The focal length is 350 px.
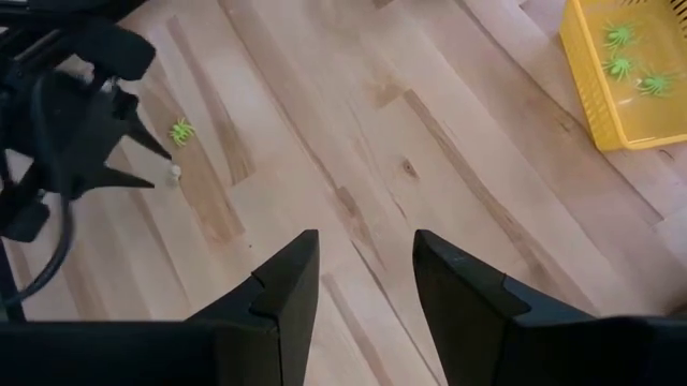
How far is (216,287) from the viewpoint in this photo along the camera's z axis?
13.91 inches

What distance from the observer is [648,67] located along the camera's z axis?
0.307 m

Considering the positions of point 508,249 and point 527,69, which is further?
point 527,69

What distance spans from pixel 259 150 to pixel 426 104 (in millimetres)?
178

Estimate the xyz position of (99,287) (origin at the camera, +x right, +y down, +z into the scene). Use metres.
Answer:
(-0.265, 0.104, 0.380)

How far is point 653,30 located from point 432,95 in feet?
0.652

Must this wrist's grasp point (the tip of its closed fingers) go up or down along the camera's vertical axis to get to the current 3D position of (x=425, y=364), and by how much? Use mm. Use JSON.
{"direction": "down", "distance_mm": 130}

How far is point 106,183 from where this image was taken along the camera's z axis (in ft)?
1.008

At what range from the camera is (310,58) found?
0.380 m

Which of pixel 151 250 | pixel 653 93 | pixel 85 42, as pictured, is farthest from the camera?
pixel 151 250

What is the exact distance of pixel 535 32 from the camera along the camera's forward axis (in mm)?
336

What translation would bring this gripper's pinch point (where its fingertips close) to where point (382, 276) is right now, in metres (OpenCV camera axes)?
(0.027, 0.058, 0.214)

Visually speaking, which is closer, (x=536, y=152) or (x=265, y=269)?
(x=265, y=269)

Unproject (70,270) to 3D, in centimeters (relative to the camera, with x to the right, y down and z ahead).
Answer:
(-30.6, 8.8, 39.1)

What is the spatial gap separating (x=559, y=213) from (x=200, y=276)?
1.137ft

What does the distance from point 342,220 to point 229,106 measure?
0.182 m

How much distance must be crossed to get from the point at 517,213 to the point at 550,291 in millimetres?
69

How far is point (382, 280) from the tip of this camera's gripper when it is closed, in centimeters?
22.4

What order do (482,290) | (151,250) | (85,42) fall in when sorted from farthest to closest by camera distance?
1. (151,250)
2. (85,42)
3. (482,290)

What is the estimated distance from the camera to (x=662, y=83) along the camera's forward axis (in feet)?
0.993

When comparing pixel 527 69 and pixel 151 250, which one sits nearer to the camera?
pixel 527 69

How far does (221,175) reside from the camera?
14.77 inches

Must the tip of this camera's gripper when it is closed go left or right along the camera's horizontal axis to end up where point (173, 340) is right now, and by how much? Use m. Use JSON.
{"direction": "left", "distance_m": 0.027}

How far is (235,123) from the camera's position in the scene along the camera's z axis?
383 millimetres

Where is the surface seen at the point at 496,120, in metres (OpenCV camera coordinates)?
(0.146, -0.068, 0.329)

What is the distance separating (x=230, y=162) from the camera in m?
0.376

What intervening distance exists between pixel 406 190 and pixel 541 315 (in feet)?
0.904
